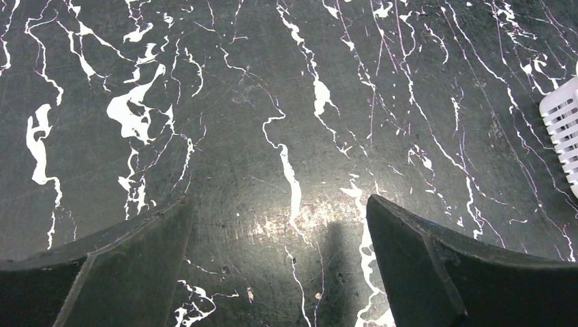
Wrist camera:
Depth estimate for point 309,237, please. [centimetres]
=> 17.2
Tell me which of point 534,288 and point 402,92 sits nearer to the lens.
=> point 534,288
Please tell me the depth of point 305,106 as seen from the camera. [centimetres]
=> 20.1
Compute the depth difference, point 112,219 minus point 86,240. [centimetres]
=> 7.6
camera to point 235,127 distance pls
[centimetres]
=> 19.1
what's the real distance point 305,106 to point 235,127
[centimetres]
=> 5.0
